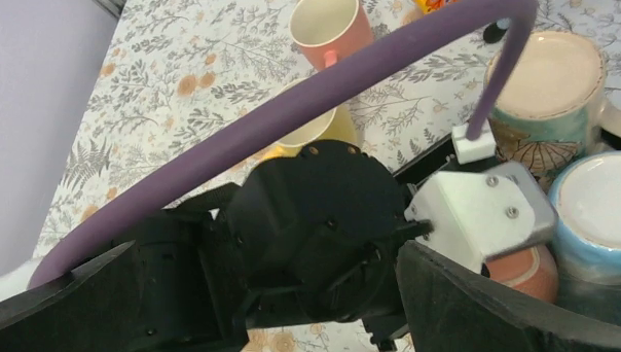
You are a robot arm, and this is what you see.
<question>How far do you reckon the spot at pixel (135, 42) is from the blue mug at pixel (618, 214)? Give it in cm. Answer in JSON.</question>
<answer>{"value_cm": 78.0}</answer>
<question>How far off is the spot at pixel (55, 206) from whoever took this picture? Give it in cm. Answer in JSON.</question>
<answer>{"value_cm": 73.6}</answer>
<question>Determine the distance from the cream mug at pixel (545, 89) to the spot at pixel (604, 20). Give it in cm. Answer in JSON.</question>
<answer>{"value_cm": 21.6}</answer>
<question>Could you estimate how far the cream mug at pixel (545, 89) is from the camera? Give it in cm. Answer in JSON.</question>
<answer>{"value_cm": 32.5}</answer>
<question>What's the distance from my viewpoint to the blue mug at pixel (618, 214)? Give it in cm. Answer in JSON.</question>
<answer>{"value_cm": 32.1}</answer>
<question>Distance between the spot at pixel (140, 139) and the spot at pixel (476, 302) please
Give it in cm. Answer in JSON.</question>
<answer>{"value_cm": 69.0}</answer>
